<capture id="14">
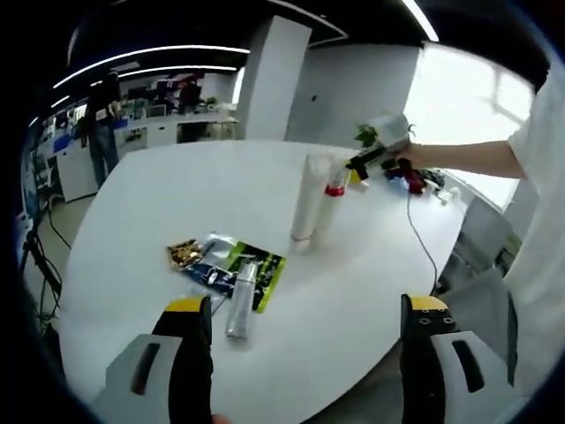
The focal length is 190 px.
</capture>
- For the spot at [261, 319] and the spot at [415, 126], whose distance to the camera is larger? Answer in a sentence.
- Of the spot at [261, 319] and the spot at [415, 126], the one sitting further away is the spot at [415, 126].
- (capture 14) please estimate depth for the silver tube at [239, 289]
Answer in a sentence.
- Relative to the camera, the silver tube at [239, 289] sits at a depth of 0.23 metres.
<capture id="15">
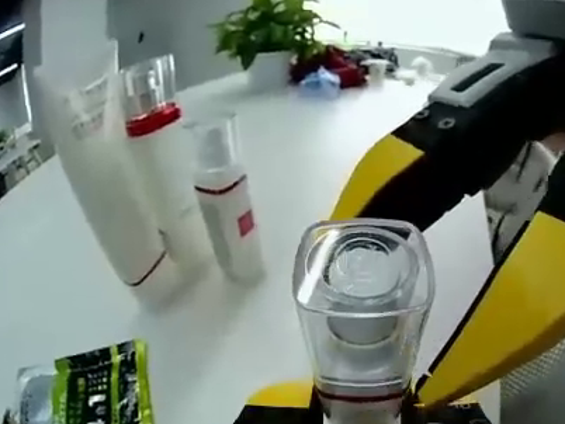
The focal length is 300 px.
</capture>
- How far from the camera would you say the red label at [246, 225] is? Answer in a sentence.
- Seen from the camera, the red label at [246, 225] lies at a depth of 0.20 metres.
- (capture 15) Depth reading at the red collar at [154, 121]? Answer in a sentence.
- The z-distance from the camera to the red collar at [154, 121] is 0.18 metres.
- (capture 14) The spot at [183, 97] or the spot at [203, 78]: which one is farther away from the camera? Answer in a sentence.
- Ranking the spot at [183, 97] and the spot at [203, 78] by depth, the farther comes out as the spot at [203, 78].
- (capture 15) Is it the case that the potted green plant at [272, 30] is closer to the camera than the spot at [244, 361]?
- no
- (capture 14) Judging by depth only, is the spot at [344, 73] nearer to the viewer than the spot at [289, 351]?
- no
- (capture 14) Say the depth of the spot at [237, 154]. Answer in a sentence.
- Relative to the camera, the spot at [237, 154] sits at a depth of 0.78 metres.
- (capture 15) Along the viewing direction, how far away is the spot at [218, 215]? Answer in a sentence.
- The spot at [218, 215] has a depth from the camera of 0.18 metres.
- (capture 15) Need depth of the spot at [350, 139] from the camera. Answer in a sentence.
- The spot at [350, 139] appears at a camera distance of 0.46 metres.
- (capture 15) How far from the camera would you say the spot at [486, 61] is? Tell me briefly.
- The spot at [486, 61] sits 0.08 metres from the camera.
